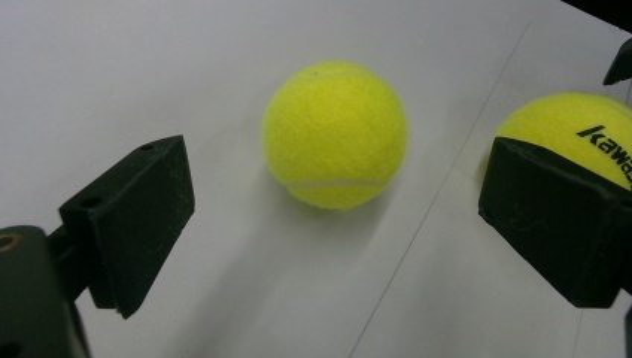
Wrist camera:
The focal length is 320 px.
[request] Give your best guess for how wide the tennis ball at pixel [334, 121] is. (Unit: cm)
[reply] 6.0 cm.
